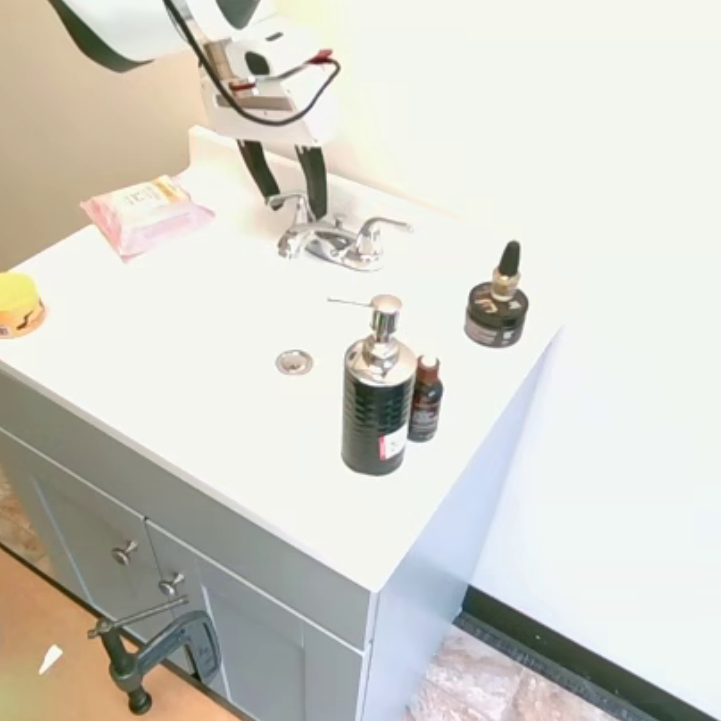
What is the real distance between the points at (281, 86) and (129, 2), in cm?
16.5
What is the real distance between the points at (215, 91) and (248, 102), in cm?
6.0
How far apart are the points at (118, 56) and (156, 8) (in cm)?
6.5
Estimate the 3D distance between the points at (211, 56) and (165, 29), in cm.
10.7
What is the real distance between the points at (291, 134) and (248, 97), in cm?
7.0
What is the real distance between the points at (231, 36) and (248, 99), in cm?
7.9
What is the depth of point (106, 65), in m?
0.664
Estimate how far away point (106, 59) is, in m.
0.657
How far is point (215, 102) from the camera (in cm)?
82.9
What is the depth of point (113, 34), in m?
0.635
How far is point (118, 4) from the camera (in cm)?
61.7
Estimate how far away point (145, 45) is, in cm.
64.7
